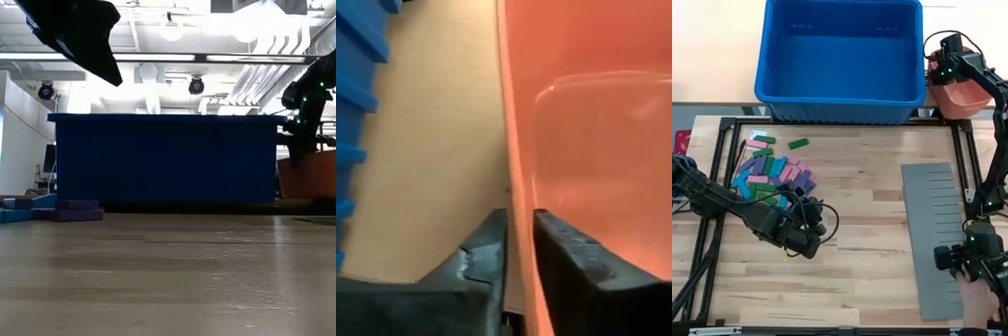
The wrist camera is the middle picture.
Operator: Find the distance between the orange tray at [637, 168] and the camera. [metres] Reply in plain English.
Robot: From the viewpoint of this photo, the orange tray at [637, 168] is 0.203 m away.
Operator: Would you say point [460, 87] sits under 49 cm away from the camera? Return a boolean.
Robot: true
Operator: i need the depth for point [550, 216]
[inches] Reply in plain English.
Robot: Point [550, 216] is at a depth of 3.8 in.
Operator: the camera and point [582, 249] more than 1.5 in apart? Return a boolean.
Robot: true
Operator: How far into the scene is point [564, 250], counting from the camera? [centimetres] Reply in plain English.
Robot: Point [564, 250] is at a depth of 7.2 cm.
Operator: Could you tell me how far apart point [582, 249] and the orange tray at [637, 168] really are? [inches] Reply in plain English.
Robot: Measured point to point, point [582, 249] and the orange tray at [637, 168] are 5.8 in apart.
